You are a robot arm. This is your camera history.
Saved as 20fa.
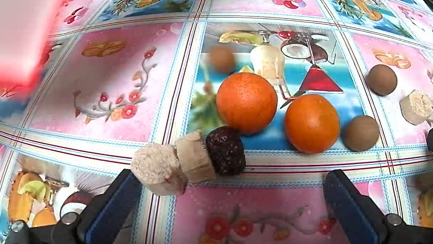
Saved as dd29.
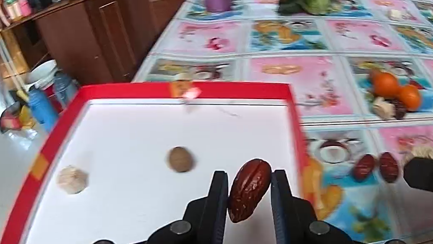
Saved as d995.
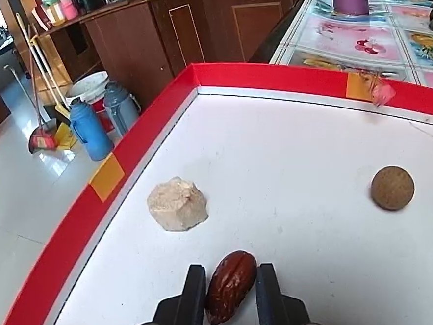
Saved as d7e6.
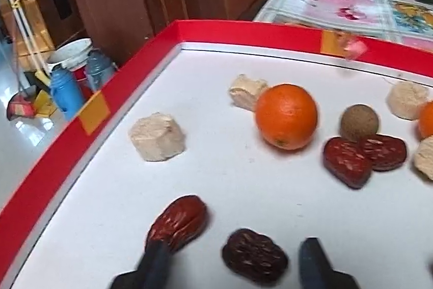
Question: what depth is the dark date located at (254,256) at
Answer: Its depth is about 0.115 meters.

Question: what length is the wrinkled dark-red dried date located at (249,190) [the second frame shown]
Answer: 0.032 meters.

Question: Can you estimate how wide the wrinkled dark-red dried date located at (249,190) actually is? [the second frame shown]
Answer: My estimate is 0.016 meters.

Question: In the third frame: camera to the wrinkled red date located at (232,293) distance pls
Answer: Estimated at 0.115 meters.

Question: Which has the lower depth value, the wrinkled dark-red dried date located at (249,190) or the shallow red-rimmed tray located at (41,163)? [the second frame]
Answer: It's the wrinkled dark-red dried date.

